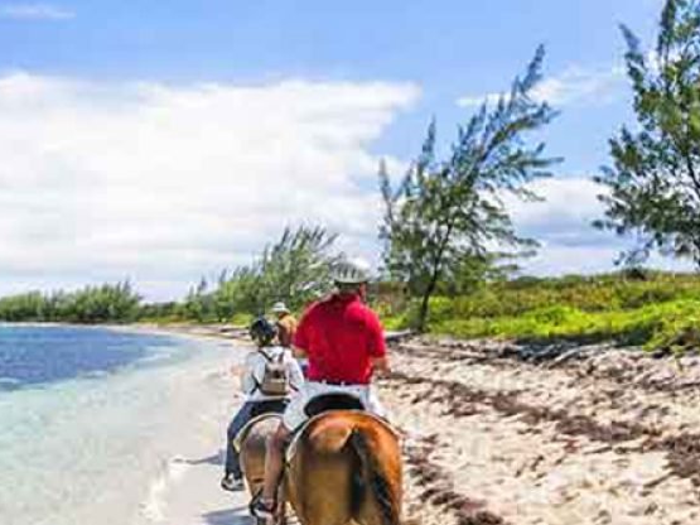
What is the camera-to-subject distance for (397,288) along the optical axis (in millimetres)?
48336

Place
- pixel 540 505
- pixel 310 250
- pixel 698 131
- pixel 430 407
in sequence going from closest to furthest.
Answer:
pixel 540 505 < pixel 430 407 < pixel 698 131 < pixel 310 250

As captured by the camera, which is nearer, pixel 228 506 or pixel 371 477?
pixel 371 477

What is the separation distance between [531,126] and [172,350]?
31670 millimetres

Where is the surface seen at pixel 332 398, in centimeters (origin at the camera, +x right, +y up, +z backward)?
(-16, -127, -852)

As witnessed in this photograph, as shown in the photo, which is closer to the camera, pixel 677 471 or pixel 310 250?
pixel 677 471

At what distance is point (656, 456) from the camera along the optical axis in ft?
35.4

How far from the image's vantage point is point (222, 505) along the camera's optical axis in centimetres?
1380

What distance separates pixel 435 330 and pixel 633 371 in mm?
23883

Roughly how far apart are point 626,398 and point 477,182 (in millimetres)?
28098

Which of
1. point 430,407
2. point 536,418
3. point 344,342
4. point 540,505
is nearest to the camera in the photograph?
point 344,342

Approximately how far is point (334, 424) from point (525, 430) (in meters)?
7.41

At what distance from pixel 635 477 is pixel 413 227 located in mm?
34755

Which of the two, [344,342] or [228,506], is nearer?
[344,342]

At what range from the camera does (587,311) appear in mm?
38153

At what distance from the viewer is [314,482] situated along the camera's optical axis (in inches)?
294

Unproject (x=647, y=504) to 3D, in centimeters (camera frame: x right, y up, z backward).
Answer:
(298, -242, -907)

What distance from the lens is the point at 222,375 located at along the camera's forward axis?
37646 mm

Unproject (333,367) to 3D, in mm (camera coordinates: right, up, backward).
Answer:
(-154, -993, -8589)

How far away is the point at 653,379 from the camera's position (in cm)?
1662

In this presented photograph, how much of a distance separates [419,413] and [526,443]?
18.5 feet

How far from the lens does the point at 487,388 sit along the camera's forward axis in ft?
67.2

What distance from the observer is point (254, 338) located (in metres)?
10.9
